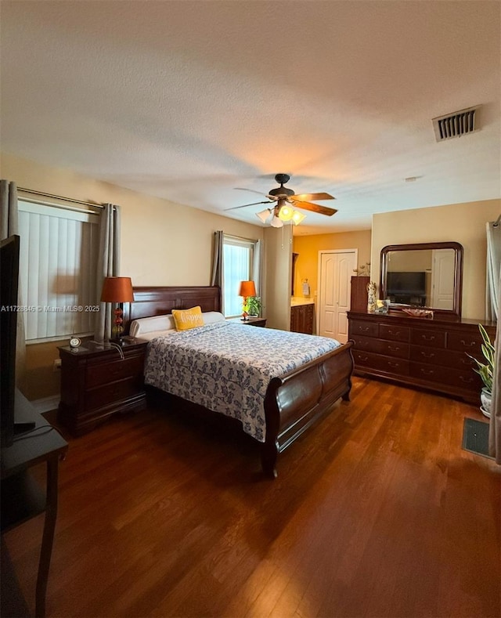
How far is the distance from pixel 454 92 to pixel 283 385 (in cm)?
217

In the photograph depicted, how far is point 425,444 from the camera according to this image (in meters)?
2.47

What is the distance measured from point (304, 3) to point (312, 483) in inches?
105

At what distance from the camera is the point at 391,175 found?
2928 millimetres

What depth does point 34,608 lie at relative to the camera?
1.18 m

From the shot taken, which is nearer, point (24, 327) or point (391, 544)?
point (391, 544)

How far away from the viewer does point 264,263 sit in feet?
18.6

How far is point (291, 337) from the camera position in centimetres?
332

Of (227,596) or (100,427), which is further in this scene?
(100,427)

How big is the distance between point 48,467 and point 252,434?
4.41ft

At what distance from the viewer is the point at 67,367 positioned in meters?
2.66

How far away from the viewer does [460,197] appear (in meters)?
3.57

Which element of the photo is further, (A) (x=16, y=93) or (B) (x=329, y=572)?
(A) (x=16, y=93)

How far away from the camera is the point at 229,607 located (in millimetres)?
1217

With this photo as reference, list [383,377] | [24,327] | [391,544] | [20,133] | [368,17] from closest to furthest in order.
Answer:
[368,17] < [391,544] < [20,133] < [24,327] < [383,377]

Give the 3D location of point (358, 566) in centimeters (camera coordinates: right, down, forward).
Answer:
(55, 132, 141)

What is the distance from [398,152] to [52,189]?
338cm

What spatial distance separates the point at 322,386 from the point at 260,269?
3.24 metres

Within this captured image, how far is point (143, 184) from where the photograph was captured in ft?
10.9

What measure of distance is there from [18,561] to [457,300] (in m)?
4.92

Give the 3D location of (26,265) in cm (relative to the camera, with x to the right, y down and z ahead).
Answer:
(-224, -43, 276)

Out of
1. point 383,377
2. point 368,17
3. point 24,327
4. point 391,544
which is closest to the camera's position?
point 368,17

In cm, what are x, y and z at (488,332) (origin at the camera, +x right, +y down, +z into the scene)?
(277, 27, 321)
